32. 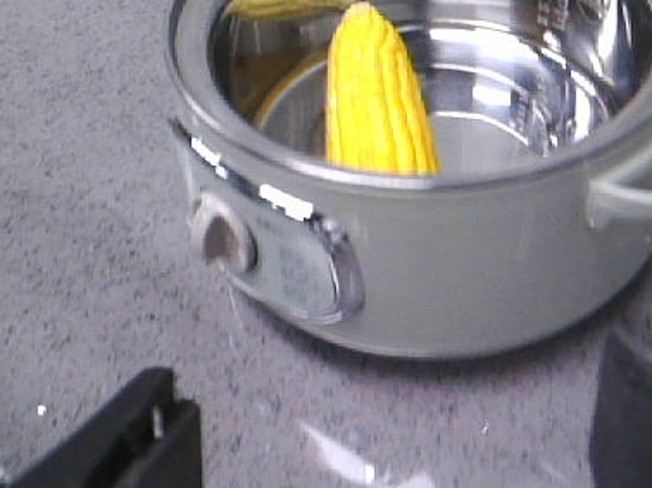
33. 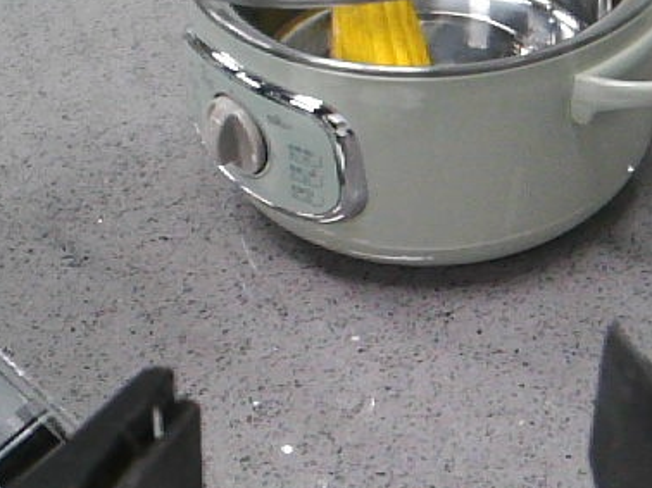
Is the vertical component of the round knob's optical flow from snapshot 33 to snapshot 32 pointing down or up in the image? Down.
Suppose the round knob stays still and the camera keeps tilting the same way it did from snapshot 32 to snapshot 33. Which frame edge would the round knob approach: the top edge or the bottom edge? The top edge.
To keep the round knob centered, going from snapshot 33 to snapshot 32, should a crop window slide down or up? Down.
